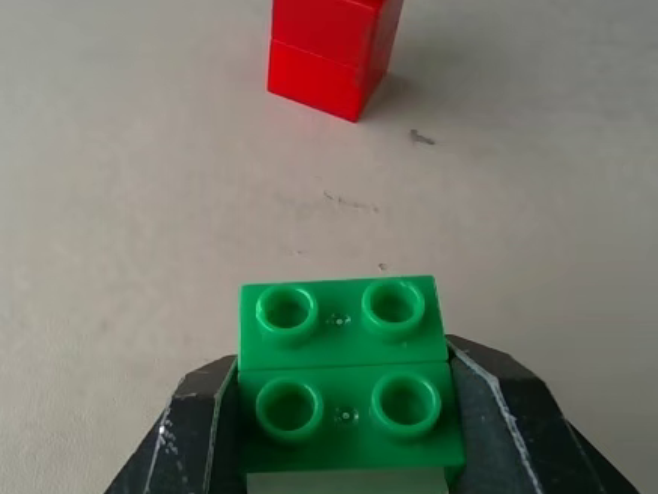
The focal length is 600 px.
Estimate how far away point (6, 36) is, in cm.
17.8
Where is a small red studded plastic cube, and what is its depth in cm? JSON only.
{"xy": [335, 18], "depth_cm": 15.0}
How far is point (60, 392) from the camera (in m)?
0.13
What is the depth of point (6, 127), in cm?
16.1
